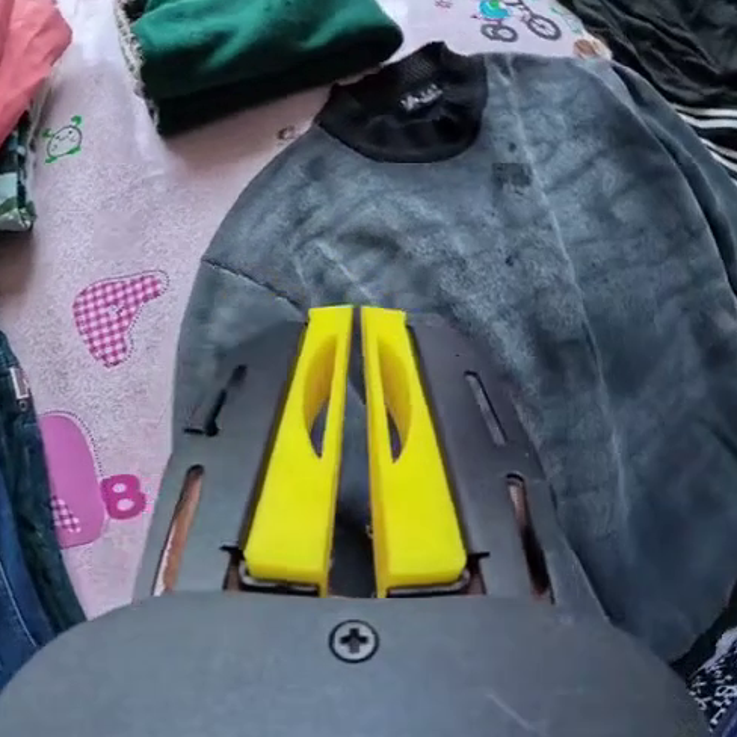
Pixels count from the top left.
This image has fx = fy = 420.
the camera and pixel (278, 219) more than 50 cm apart? no
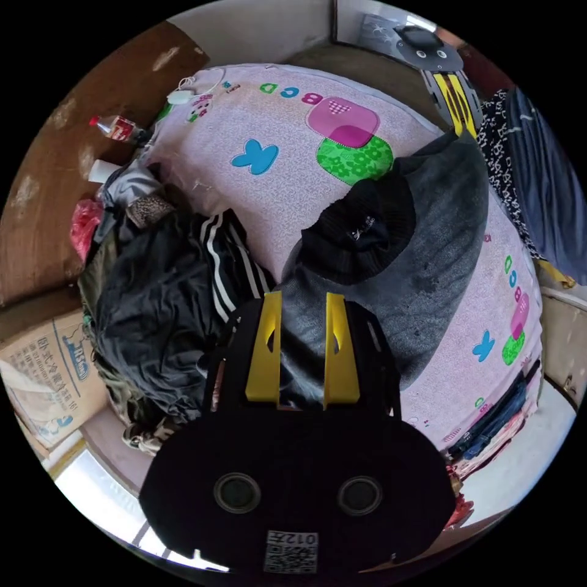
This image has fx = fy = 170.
the camera and pixel (206, 255) more than 50 cm apart? no
